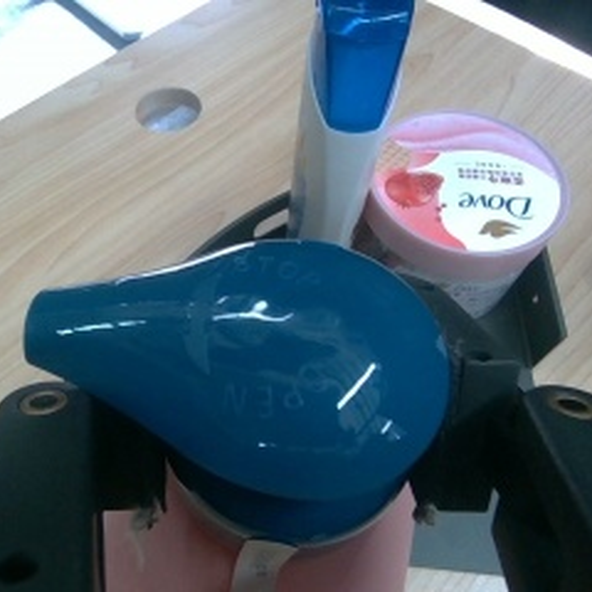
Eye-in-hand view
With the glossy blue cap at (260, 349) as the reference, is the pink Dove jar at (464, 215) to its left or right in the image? Right
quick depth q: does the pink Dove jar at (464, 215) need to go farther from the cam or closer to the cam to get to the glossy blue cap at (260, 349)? Closer
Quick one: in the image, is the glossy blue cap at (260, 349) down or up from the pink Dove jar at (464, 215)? Down
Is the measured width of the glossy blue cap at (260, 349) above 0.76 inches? Yep
